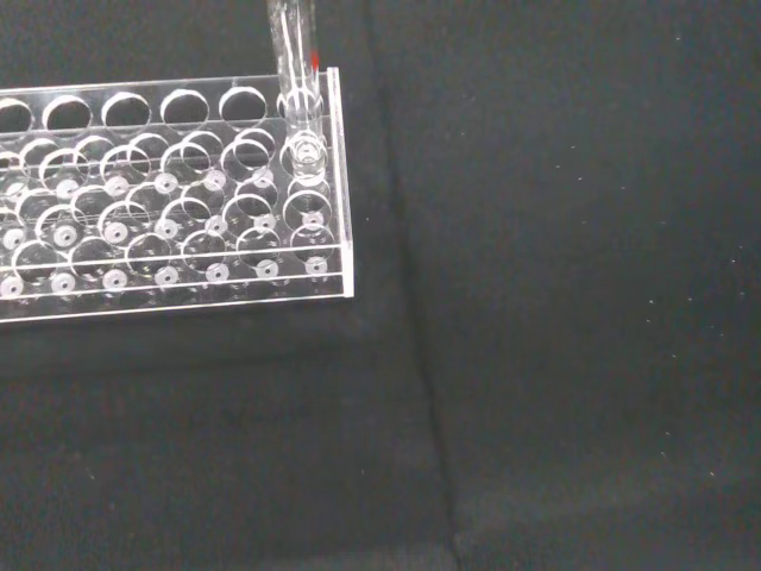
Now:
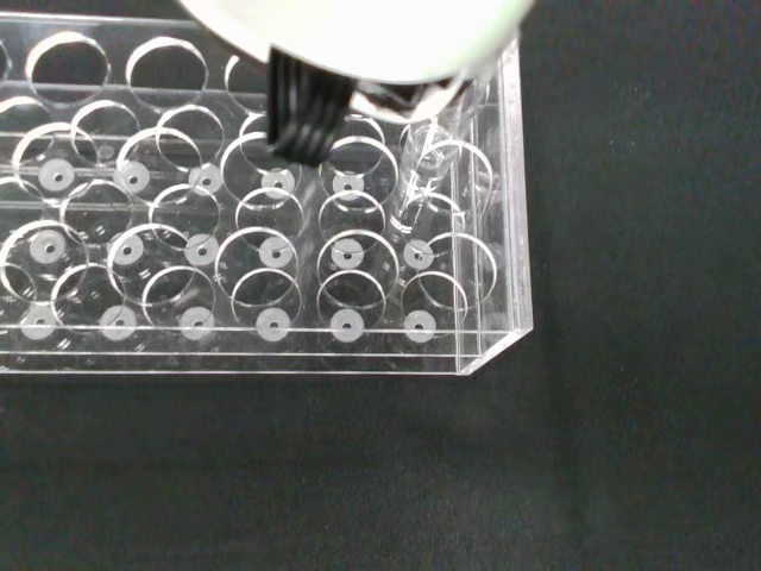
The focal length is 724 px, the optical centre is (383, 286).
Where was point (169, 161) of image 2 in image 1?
[140, 173]
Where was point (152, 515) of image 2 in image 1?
[146, 401]
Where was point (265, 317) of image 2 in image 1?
[212, 269]
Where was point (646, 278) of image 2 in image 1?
[474, 224]
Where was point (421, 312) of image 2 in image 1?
[317, 258]
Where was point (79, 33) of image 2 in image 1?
[72, 96]
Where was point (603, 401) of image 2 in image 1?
[446, 308]
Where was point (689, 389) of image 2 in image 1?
[505, 295]
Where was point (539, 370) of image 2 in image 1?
[401, 291]
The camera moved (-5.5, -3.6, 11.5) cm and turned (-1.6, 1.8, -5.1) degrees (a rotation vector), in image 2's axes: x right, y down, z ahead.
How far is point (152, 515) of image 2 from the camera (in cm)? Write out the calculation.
In image 1: (146, 401)
Lens distortion: small
Without the rotation = (146, 401) rotated by (1.6, -1.8, 5.1) degrees = (113, 359)
Shift in y = 359 - 515 = -156 px
Pixels from centre = 359 - 286 = 73 px
Depth = (focal length * move down - pixels from centre * move ahead) / shift = (724 * (-3.6) - 73 * 11.5) / (-156) = (-2606.4 - 839.5) / (-156) = -3445.9 / (-156) = 22.1 cm
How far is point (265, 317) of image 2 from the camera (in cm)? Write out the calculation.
In image 1: (212, 269)
Lens distortion: small
Without the rotation = (212, 269) rotated by (1.6, -1.8, 5.1) degrees = (191, 232)
Shift in y = 232 - 317 = -85 px
Pixels from centre = 232 - 286 = -54 px
Depth = (focal length * move down - pixels from centre * move ahead) / shift = (724 * (-3.6) - (-54) * 11.5) / (-85) = (-2606.4 - (-621)) / (-85) = -1985.4 / (-85) = 23.4 cm
